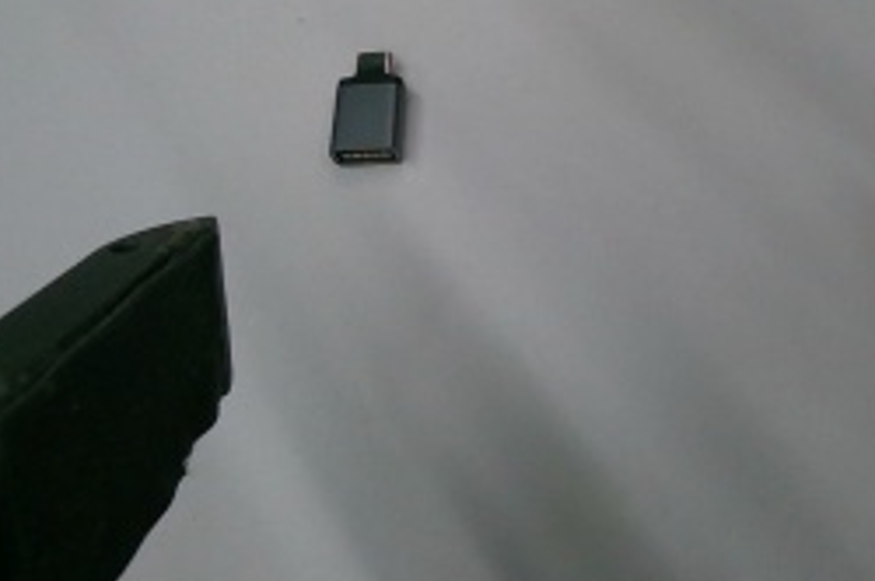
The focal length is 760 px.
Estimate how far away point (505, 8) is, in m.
0.178
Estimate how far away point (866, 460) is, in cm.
13.0
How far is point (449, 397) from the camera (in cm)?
14.0
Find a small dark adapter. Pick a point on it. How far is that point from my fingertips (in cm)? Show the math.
Where the fingertips would meet: at (579, 243), depth: about 11.2 cm
Small dark adapter: at (369, 92), depth: about 16.2 cm
Forward = object depth - fingertip depth = 16.2 - 11.2 = 5.0 cm
Right of the fingertips: about -4.1 cm
Down from the fingertips: about -2.8 cm
Straight-line distance = sqrt(forward^2 + right^2 + down^2) = sqrt(5.0^2 + (-4.1)^2 + (-2.8)^2) = 7.0 cm
